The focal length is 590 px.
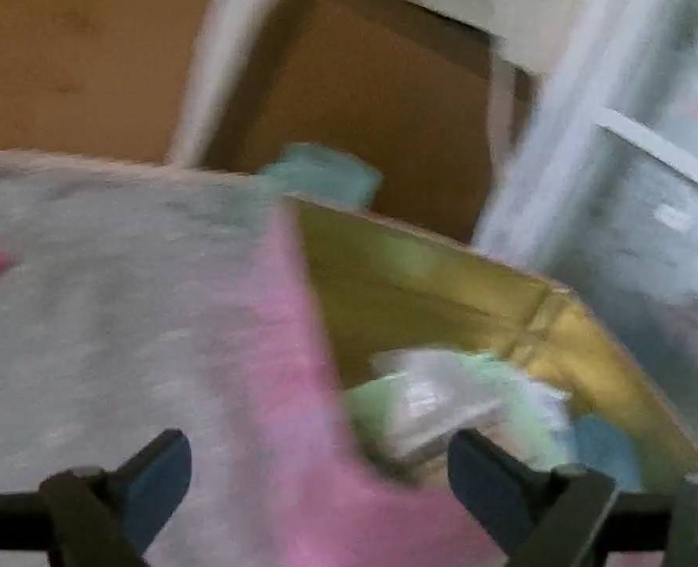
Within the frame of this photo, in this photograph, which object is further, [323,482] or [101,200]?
[101,200]

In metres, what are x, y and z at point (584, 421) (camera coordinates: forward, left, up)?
(0.412, -0.179, -0.103)

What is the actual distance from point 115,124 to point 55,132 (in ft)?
0.159

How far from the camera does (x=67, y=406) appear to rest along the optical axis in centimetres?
26.1

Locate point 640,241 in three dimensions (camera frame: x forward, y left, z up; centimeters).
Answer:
(55.7, -30.3, 4.5)

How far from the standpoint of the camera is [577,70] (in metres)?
0.600

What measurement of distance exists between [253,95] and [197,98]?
1.79 inches

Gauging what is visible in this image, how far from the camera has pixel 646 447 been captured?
1.317 feet

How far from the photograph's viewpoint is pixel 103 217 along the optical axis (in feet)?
1.423

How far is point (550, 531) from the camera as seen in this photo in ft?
0.265

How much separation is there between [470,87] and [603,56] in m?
0.175

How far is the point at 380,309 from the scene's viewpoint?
49.5cm

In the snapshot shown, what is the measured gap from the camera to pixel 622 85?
0.571 meters

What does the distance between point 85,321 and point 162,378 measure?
64 millimetres

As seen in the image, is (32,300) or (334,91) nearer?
(32,300)

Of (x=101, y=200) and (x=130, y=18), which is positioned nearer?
(x=130, y=18)

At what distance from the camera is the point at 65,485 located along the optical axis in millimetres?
94
